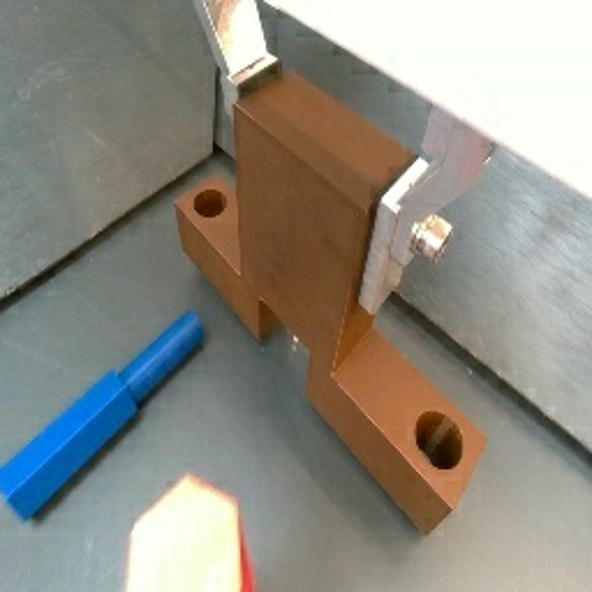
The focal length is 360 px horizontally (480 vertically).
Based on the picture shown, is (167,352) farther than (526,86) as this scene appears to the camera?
Yes

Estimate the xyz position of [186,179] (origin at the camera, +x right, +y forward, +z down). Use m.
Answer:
(-0.081, 0.287, -0.071)

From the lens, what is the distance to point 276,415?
7.49 inches

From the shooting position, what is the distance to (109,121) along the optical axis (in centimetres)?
24.9

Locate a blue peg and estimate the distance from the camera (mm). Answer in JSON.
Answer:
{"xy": [98, 419], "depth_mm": 166}

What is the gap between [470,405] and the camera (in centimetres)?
19.6

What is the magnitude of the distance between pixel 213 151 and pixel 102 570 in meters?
0.236

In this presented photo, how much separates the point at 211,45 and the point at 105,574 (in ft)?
0.554

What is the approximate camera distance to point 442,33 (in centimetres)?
6.4

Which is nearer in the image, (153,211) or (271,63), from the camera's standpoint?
(271,63)

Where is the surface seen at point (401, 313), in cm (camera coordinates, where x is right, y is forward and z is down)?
(7.0, 22.6, 0.7)

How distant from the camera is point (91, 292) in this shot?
227 mm

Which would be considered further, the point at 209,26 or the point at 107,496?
the point at 107,496

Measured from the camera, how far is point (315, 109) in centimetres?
14.3

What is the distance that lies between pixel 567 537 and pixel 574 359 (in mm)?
63

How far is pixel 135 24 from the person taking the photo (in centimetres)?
25.8

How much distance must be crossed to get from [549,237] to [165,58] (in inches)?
10.54

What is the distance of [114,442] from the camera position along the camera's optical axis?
0.180 metres
